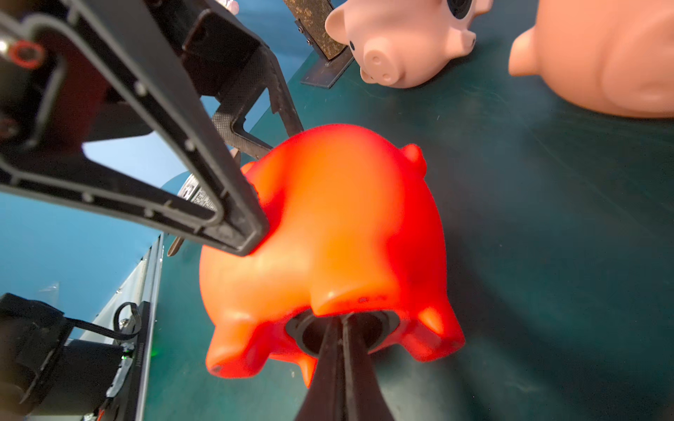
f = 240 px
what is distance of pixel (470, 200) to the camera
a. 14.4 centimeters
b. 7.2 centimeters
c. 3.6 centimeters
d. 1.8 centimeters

a. 14.4 centimeters

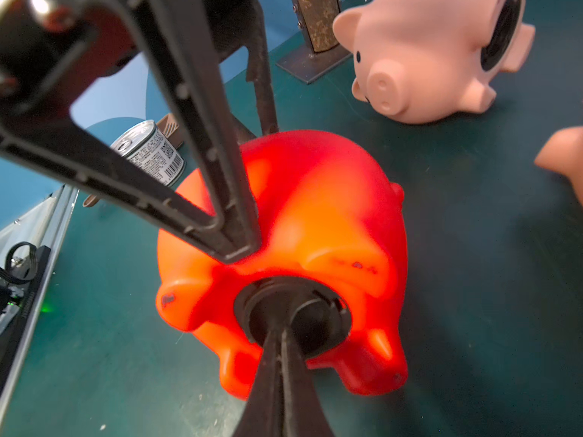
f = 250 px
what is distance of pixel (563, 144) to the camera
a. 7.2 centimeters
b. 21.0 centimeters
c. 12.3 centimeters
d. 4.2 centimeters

c. 12.3 centimeters

